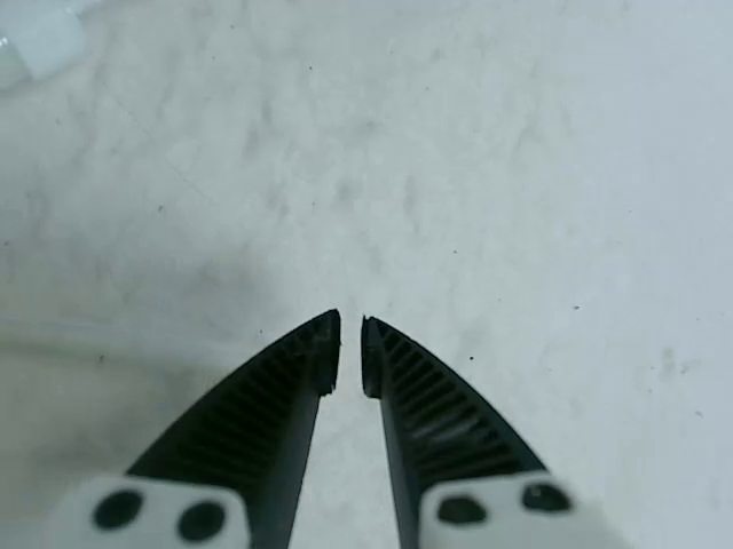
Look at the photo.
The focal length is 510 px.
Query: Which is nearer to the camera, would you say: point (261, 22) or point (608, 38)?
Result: point (261, 22)
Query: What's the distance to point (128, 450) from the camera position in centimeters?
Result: 17.4
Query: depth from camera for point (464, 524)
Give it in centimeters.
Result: 7.7
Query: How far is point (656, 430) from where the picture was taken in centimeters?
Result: 26.8
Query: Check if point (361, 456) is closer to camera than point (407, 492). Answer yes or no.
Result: no
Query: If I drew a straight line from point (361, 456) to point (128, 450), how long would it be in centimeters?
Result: 8.5
